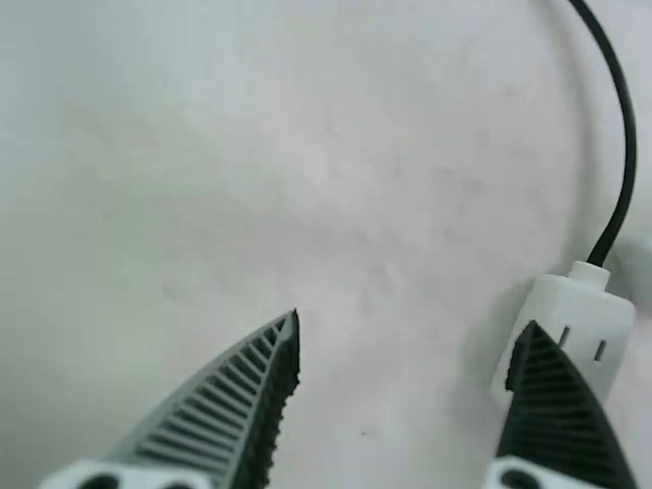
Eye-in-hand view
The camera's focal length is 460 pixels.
The depth at the spot at pixel [532, 166] is 16cm.
In this image, the depth of the table at [205, 153] is roughly 17cm.
The distance from the camera to the spot at pixel [327, 291] is 17cm.
The segment joining the spot at pixel [327, 291] and the table at [205, 153] has a length of 7cm.
